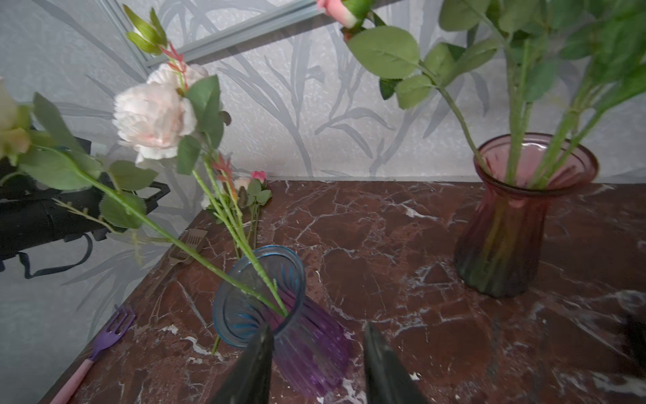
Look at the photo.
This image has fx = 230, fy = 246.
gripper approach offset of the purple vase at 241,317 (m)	0.105
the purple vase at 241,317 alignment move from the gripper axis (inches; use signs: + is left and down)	(3.0, 4.9)
